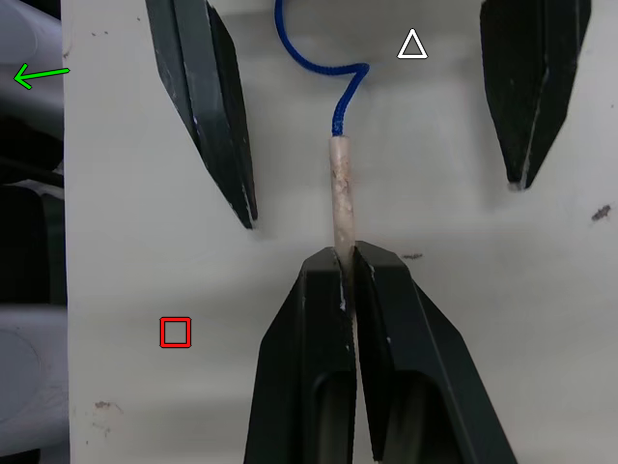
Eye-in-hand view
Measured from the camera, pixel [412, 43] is 12.3 centimetres away.
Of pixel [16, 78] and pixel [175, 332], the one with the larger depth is pixel [16, 78].
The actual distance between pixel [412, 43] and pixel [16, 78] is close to 27.0 centimetres.
